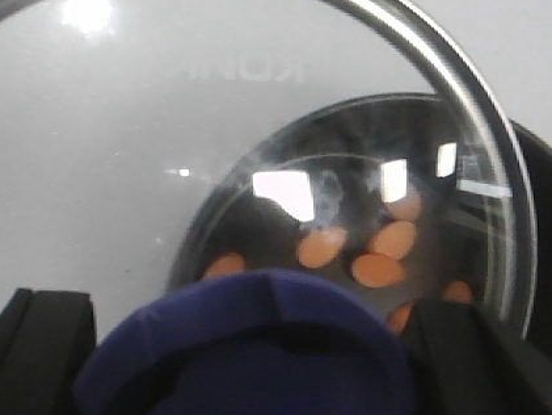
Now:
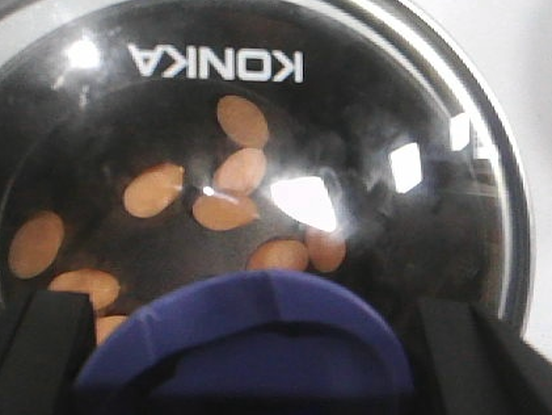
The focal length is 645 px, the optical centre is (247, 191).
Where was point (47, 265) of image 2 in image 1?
hidden
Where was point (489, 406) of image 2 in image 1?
on the gripper
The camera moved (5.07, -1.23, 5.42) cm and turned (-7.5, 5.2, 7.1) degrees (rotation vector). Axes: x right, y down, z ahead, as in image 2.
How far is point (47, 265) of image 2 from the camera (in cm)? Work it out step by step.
Match in image 1: hidden, so can't triangulate
Estimated depth ~ 24.9 cm
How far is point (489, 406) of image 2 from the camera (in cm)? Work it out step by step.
Match in image 1: it moves with the camera, so can't triangulate
Estimated depth ~ 9.0 cm
